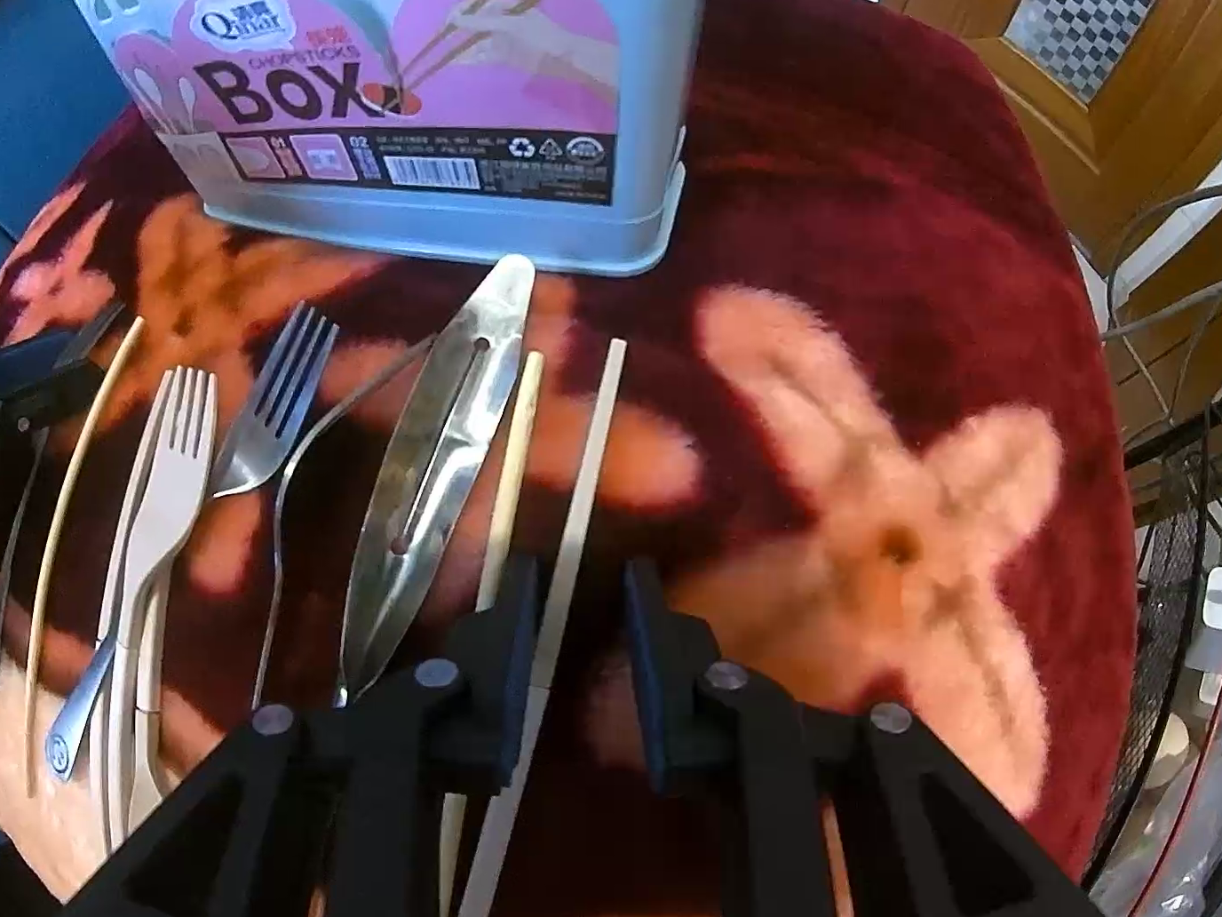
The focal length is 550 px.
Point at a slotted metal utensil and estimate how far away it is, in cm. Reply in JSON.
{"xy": [446, 441], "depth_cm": 12.7}
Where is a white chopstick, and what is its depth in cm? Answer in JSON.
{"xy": [592, 441], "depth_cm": 13.3}
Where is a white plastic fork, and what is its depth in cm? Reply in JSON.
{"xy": [178, 441], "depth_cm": 12.2}
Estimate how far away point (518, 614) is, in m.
0.10
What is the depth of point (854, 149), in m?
0.18
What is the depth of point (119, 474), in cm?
12.8
